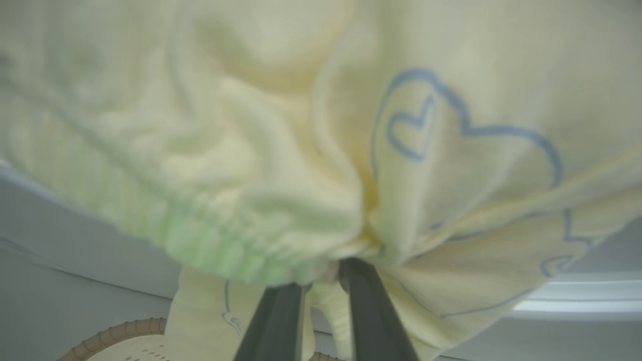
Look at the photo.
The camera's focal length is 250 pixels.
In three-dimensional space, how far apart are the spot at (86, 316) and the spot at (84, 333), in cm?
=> 1.7 centimetres
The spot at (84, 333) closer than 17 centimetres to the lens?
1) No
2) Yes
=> 1)
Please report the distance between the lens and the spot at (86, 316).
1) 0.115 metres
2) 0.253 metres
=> 2)
